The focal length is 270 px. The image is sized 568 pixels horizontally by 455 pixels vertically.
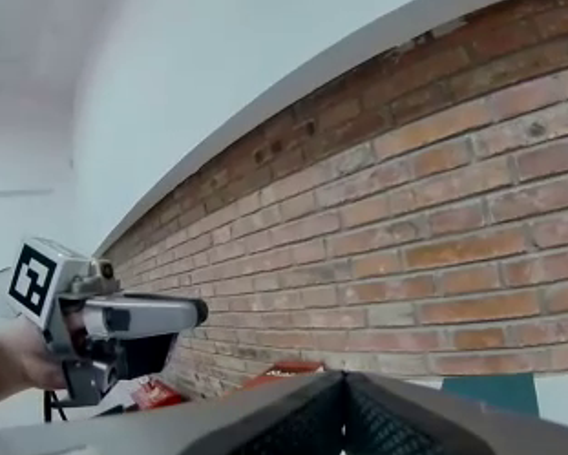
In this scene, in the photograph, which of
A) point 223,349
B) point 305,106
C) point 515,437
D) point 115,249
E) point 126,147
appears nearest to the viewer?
point 515,437

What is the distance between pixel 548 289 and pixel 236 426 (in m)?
0.527

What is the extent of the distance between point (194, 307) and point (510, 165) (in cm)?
50.6

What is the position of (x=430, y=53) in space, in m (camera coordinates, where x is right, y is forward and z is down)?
(0.265, 0.435, -0.342)

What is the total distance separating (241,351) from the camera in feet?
3.183

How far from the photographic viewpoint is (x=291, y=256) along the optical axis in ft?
2.426

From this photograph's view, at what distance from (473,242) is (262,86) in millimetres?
524

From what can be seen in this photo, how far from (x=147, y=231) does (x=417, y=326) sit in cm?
142.5

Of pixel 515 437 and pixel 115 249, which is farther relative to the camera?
pixel 115 249

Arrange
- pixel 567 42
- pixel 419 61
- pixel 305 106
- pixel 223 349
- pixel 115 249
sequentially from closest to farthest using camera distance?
pixel 567 42 < pixel 419 61 < pixel 305 106 < pixel 223 349 < pixel 115 249

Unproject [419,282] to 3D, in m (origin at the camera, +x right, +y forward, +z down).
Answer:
(0.267, 0.498, 0.110)

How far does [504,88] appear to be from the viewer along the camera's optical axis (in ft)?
1.151

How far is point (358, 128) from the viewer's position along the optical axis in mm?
562

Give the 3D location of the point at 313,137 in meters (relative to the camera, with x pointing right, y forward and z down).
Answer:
(0.066, 0.651, -0.217)

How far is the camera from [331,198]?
2.066ft

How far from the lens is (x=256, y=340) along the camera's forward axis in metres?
0.896

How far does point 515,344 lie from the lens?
366 mm

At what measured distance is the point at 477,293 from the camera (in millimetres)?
419

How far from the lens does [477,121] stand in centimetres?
39.2

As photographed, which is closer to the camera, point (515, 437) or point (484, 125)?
point (515, 437)

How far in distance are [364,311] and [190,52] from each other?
0.879m

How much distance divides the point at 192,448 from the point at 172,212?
1.264 m

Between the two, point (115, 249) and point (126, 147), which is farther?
point (115, 249)
